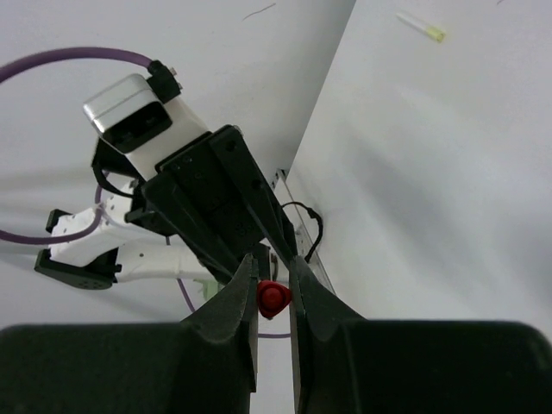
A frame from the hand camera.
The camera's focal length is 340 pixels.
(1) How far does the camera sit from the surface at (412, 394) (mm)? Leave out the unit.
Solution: 30
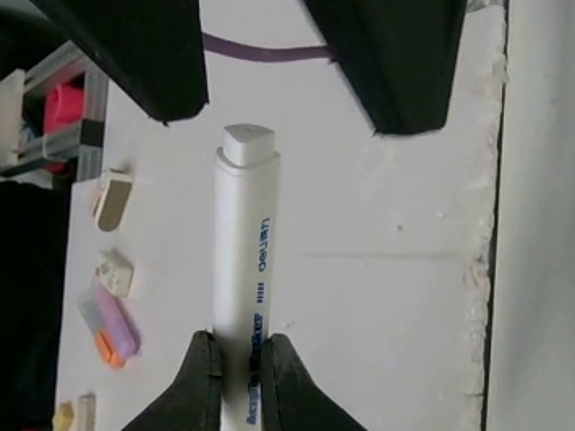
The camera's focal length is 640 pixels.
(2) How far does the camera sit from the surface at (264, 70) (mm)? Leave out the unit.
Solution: 479
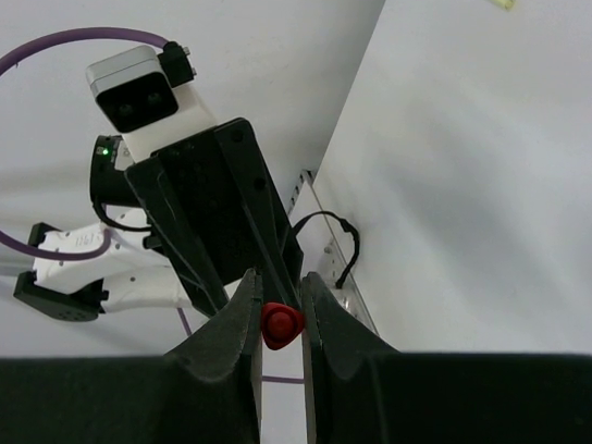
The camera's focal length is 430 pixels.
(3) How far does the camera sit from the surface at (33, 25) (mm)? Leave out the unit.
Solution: 685
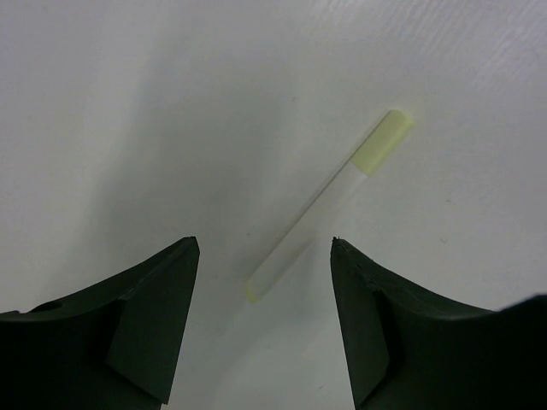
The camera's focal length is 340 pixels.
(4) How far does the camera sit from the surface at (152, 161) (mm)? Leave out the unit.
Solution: 161
